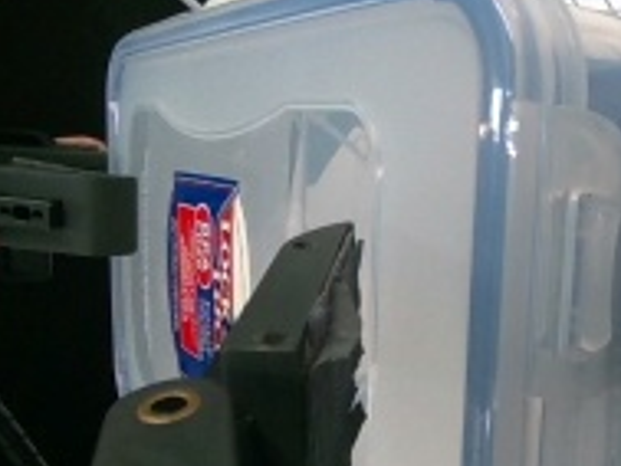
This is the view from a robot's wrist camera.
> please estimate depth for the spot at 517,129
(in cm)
8.0 cm
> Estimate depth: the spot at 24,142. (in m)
0.302 m
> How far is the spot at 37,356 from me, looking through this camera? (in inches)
49.5 in
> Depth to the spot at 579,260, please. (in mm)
85 mm
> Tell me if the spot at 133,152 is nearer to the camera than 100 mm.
No
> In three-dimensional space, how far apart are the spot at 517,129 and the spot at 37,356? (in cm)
127.7 cm
